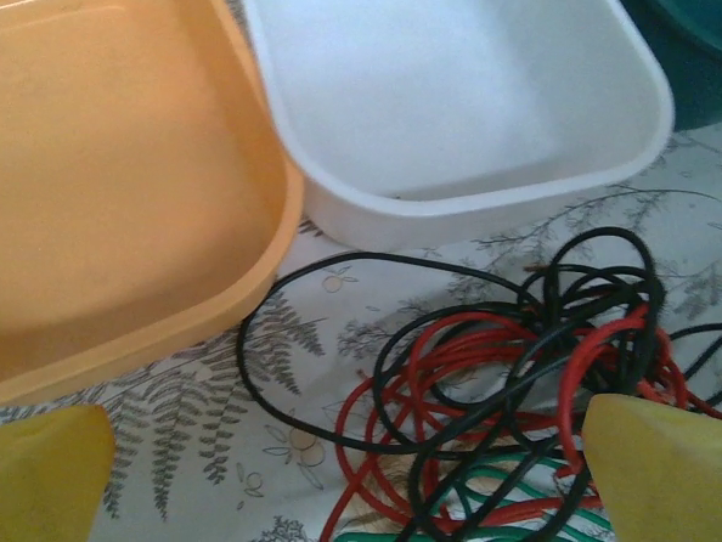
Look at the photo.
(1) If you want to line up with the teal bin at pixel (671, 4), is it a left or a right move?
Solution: Right
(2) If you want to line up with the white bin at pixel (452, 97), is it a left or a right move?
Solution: Right
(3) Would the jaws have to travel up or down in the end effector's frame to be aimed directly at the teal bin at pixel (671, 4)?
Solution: Up
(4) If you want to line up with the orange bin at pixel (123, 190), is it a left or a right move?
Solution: Left
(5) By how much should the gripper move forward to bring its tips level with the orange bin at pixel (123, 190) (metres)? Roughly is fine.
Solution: 0.14 meters
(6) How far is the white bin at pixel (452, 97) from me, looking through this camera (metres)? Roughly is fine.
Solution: 0.26 meters
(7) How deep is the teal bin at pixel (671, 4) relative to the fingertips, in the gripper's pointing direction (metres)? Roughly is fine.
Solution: 0.17 meters
